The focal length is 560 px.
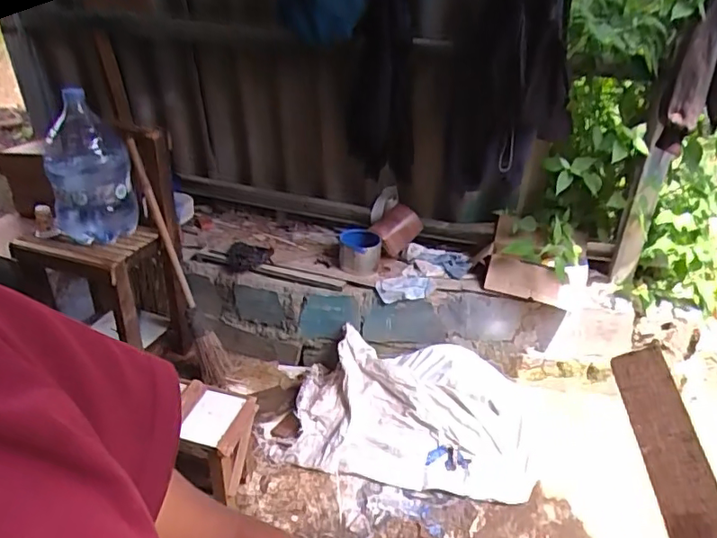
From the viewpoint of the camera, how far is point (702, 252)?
1.878 metres

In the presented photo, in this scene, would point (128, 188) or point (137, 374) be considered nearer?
point (137, 374)

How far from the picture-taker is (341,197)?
2.214 meters

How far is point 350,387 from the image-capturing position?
6.221 ft

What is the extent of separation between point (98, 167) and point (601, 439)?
1.742 meters

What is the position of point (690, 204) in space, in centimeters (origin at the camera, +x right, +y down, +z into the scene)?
(111.9, -21.7, 189.7)

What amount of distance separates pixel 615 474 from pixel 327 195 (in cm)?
140.8

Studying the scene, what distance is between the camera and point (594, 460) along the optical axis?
5.456ft

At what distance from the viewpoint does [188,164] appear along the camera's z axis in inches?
96.44

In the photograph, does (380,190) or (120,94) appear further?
(120,94)

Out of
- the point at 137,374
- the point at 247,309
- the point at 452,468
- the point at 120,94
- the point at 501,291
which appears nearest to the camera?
the point at 137,374

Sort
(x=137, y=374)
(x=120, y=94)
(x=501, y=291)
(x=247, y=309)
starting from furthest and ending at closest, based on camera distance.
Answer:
1. (x=120, y=94)
2. (x=247, y=309)
3. (x=501, y=291)
4. (x=137, y=374)

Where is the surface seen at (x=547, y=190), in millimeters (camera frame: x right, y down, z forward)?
(631, -263, 1878)

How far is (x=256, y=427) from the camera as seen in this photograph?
1.837 meters

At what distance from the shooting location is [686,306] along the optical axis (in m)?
1.895

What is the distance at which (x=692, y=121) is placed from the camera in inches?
62.33

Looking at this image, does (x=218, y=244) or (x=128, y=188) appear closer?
(x=128, y=188)

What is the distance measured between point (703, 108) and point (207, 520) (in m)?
1.753

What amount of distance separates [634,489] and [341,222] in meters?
1.338

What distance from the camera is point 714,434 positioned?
1862 millimetres

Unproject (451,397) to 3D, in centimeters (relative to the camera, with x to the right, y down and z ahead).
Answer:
(29.4, 40.7, 178.6)

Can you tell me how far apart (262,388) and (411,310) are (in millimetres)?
632

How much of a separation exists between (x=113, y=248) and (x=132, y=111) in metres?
0.829
